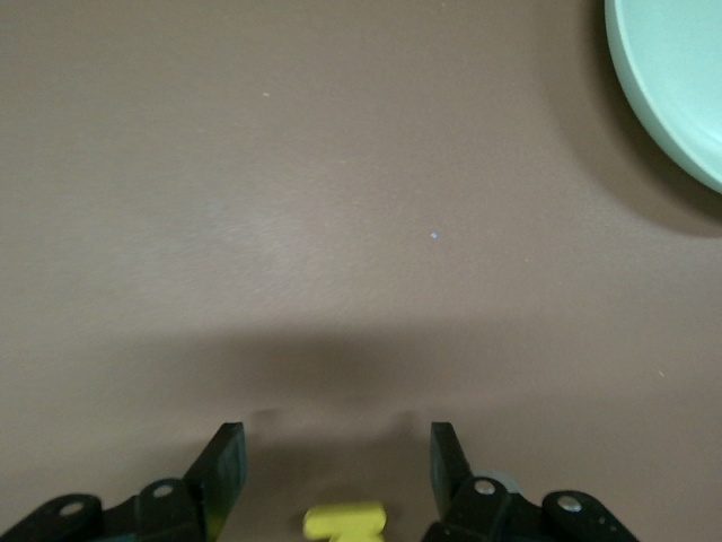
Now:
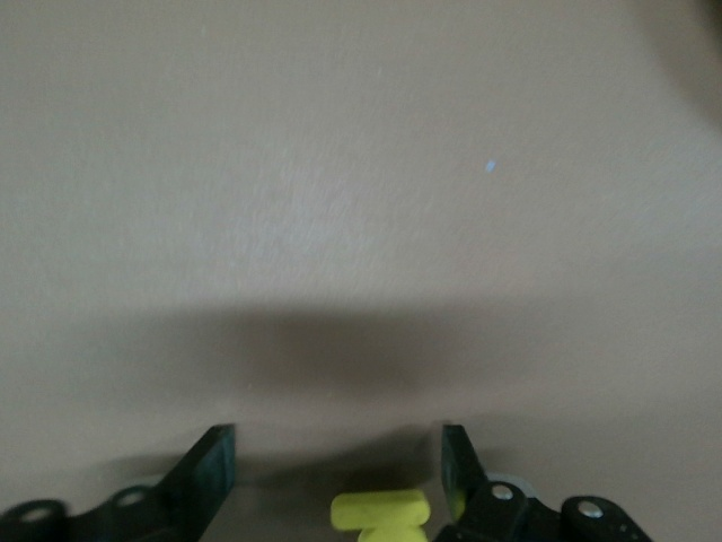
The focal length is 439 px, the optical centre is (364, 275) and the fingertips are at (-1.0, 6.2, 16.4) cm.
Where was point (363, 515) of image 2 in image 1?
[331, 525]
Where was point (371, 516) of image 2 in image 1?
[337, 526]
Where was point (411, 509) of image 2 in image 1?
[370, 519]
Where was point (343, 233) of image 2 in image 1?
[319, 277]
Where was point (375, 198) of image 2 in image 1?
[343, 253]
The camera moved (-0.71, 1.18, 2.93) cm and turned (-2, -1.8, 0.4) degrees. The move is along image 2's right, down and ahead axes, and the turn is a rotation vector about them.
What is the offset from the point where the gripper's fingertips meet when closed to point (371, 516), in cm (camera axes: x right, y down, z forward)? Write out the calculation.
Same point in image 1: (337, 526)
Lens distortion: small
Without the rotation = (337, 526) rotated by (2, 1.8, -0.4) degrees = (353, 506)
Parallax in x = 353 - 371 = -18 px
Pixels from centre = 353 - 364 = -11 px
Depth = (focal length * move right - pixels from centre * move ahead) / parallax = (439 * (-0.71) - (-11) * 2.93) / (-18) = (-311.69 - (-32.23)) / (-18) = -279.46 / (-18) = 15.5 cm
Right of the camera = (x - centre x) * depth / focal length = (371 - 364) * 15.5 / 439 = 0.2 cm
Down from the camera = (y - centre y) * depth / focal length = (516 - 275) * 15.5 / 439 = 8.5 cm
Offset = (right, down, depth) - fingertips = (0.2, 8.5, 15.5) - (-1.0, 6.2, 16.4) = (1.2, 2.3, -0.9) cm
Between the fingers? no
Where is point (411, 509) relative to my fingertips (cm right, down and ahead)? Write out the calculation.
Same point in image 1: (370, 519)
Lens distortion: small
Without the rotation = (370, 519) rotated by (2, 1.8, -0.4) degrees = (385, 499)
Parallax in x = 385 - 411 = -26 px
Pixels from centre = 385 - 364 = 21 px
Depth = (focal length * move right - pixels from centre * move ahead) / parallax = (439 * (-0.71) - 21 * 2.93) / (-26) = (-311.69 - 61.53) / (-26) = -373.22 / (-26) = 14.4 cm
Right of the camera = (x - centre x) * depth / focal length = (411 - 364) * 14.4 / 439 = 1.5 cm
Down from the camera = (y - centre y) * depth / focal length = (509 - 275) * 14.4 / 439 = 7.7 cm
Offset = (right, down, depth) - fingertips = (1.5, 7.7, 14.4) - (-1.0, 6.2, 16.4) = (2.5, 1.5, -2.0) cm
Between the fingers? maybe
